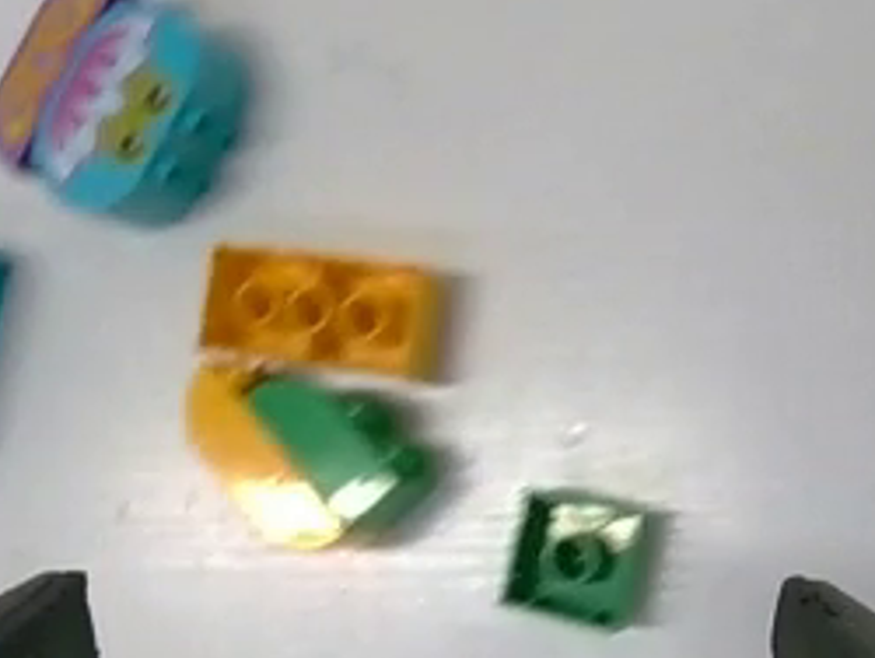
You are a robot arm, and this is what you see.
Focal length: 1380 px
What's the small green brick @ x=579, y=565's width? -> 3.6 cm.
